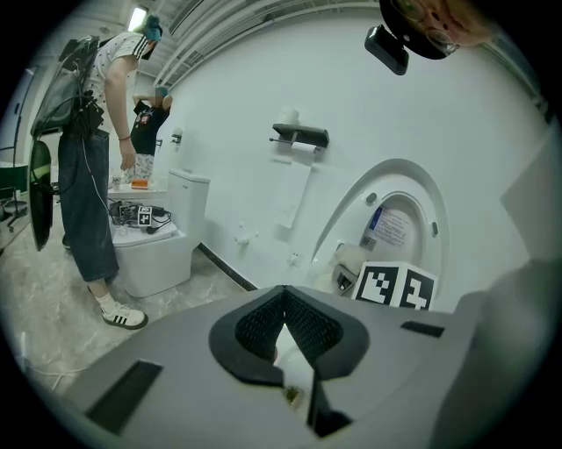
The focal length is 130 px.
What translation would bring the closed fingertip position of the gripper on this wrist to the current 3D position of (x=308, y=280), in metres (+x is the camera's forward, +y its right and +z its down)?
(0.233, 0.066, 0.105)

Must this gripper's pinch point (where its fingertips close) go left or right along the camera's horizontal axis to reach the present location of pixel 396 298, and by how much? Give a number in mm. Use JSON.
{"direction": "right", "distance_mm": 112}

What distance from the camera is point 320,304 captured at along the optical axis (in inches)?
2.99

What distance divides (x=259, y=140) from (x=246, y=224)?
0.56 metres

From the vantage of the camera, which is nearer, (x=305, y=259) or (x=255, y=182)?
(x=305, y=259)

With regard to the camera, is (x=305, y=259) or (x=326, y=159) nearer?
(x=326, y=159)

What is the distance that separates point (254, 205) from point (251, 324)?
78.2 cm

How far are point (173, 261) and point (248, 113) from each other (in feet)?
3.63

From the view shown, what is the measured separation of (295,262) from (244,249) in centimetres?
37.8

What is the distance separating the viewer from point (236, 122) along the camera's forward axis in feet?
2.77

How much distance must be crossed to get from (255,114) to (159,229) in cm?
93.0

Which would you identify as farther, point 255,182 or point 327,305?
point 255,182

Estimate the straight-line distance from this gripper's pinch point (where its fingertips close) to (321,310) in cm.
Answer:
4.4

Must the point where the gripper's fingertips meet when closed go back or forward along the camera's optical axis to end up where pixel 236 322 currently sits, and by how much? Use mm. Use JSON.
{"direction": "back", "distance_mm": 53}

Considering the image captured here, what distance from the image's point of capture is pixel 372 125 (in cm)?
46.3

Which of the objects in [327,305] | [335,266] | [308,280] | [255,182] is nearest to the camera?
[327,305]

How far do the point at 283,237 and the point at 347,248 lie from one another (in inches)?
18.90

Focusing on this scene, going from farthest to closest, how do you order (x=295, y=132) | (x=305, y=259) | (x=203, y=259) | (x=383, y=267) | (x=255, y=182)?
(x=203, y=259), (x=255, y=182), (x=305, y=259), (x=295, y=132), (x=383, y=267)

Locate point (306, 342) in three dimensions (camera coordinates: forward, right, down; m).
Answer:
(0.074, 0.018, 0.085)

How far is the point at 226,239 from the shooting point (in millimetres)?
968

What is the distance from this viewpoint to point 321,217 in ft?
2.05

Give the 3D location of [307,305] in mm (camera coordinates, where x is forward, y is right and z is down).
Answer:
(77, 17, 54)

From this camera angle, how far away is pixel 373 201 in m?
0.33

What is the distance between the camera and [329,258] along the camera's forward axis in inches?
12.75

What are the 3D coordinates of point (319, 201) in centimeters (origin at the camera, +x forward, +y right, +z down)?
(62.5, 18.3, -10.4)

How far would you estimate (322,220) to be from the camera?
62.5cm

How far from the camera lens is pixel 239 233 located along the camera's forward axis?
898mm
